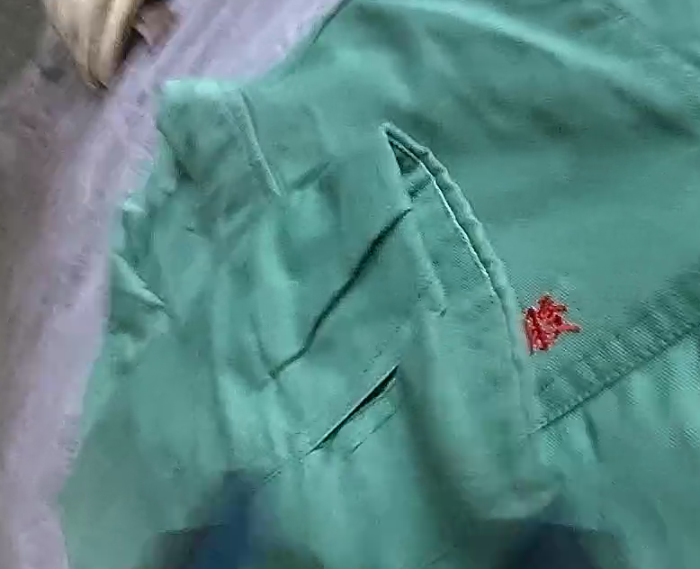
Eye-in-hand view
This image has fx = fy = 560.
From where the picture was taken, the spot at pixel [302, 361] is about 16.1 cm away.
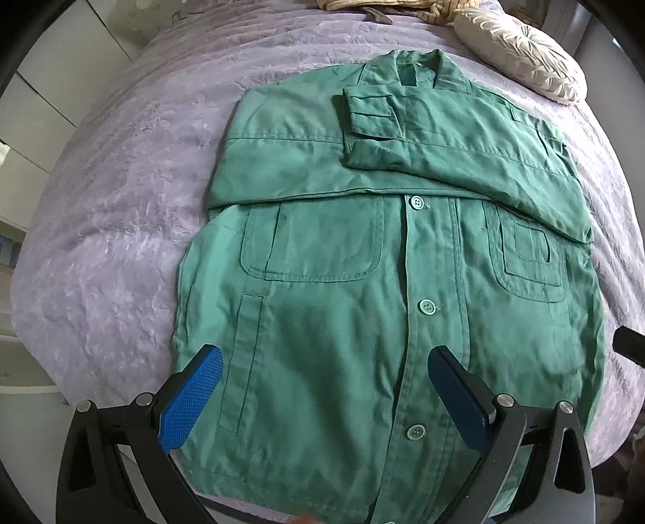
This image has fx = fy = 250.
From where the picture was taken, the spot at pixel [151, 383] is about 21.0 cm away.
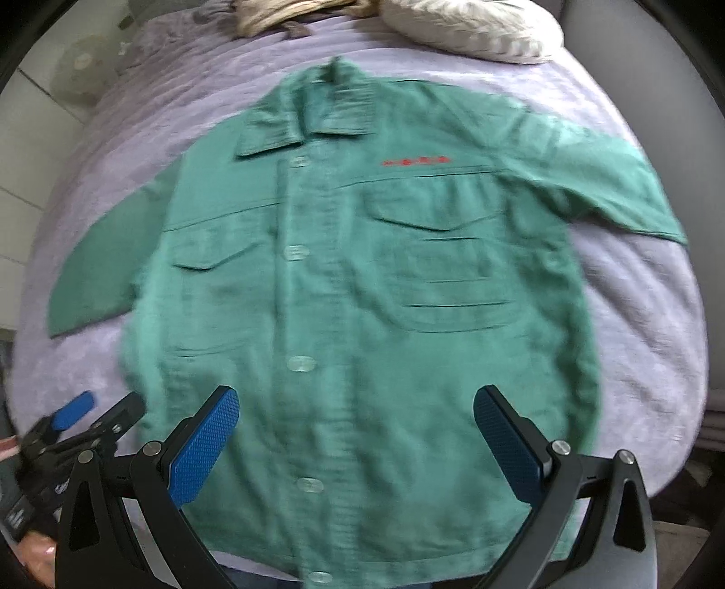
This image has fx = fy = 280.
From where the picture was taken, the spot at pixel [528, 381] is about 19.8 cm away.
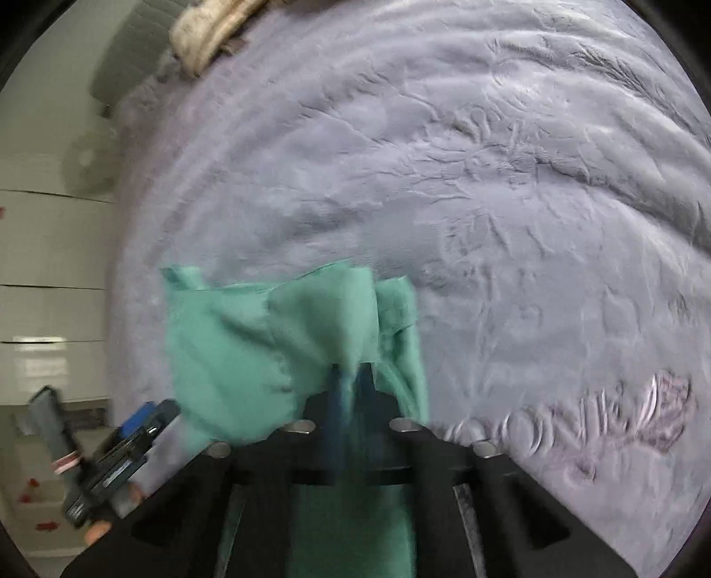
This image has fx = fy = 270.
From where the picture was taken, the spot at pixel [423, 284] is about 14.5 cm away.
